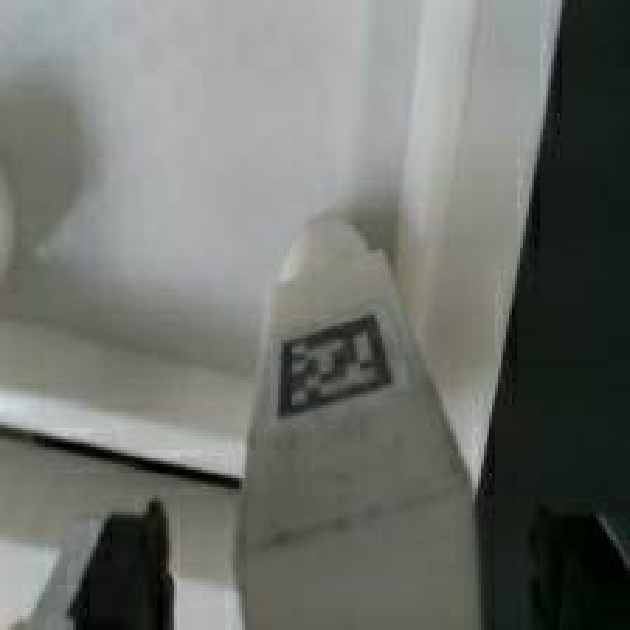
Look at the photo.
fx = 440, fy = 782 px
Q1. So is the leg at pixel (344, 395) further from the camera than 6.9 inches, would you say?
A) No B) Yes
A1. A)

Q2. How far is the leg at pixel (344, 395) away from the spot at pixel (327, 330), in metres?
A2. 0.018 metres

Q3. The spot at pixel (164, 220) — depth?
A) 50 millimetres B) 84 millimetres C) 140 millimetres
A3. C)

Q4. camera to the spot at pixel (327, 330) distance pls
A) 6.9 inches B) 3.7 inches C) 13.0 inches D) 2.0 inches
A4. B)

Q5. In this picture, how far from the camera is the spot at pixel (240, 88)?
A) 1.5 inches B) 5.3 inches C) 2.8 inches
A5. B)

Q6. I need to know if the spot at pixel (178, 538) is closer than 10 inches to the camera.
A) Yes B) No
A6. A)

